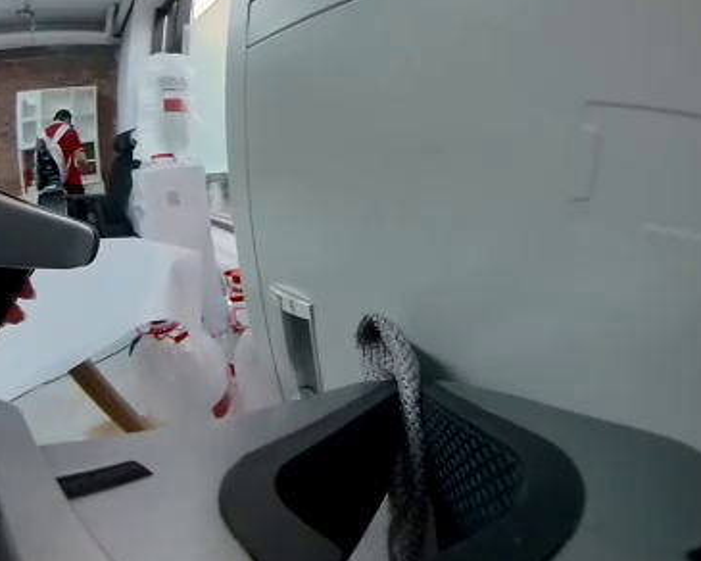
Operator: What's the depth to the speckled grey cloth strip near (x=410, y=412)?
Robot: I'd estimate 0.102 metres.
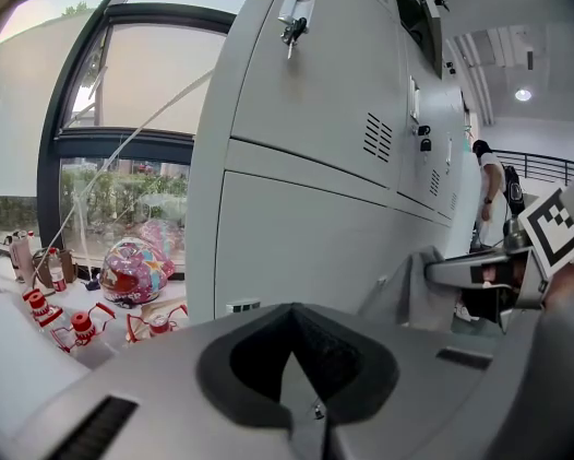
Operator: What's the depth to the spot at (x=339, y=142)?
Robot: I'd estimate 0.188 metres.
